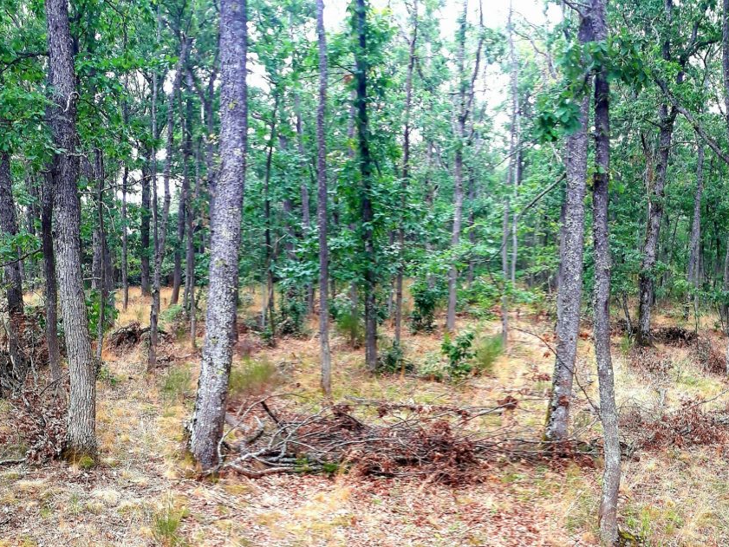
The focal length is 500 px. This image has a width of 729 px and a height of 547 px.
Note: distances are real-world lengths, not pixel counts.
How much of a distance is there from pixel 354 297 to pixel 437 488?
9.11 meters

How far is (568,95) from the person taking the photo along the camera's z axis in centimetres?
498

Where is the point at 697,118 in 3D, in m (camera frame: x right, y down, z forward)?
(9.17, -4.27, 13.81)

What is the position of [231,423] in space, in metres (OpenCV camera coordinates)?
(-2.24, 2.51, 8.41)

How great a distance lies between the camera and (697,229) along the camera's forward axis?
21.6 m

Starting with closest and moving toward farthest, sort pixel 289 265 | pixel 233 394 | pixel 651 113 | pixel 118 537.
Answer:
1. pixel 118 537
2. pixel 233 394
3. pixel 289 265
4. pixel 651 113

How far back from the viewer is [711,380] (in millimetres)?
12477

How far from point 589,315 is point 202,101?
1764 centimetres

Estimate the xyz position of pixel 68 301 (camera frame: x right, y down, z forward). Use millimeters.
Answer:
(-3899, 365, 6625)

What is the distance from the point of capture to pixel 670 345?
16.6m

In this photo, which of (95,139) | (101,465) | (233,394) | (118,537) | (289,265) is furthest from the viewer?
(289,265)

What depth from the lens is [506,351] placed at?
15.5m

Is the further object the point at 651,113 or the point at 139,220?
the point at 139,220

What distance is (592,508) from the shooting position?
615 centimetres

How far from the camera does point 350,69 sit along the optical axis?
12101 mm

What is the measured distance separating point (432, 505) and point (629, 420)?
459 centimetres

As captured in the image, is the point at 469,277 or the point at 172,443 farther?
the point at 469,277

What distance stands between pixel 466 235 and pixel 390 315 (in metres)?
5.23

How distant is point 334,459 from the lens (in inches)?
293

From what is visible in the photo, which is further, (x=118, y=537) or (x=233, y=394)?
(x=233, y=394)

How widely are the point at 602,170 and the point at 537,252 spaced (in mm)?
13288

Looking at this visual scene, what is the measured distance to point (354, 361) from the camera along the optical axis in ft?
46.9

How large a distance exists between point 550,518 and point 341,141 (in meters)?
10.8
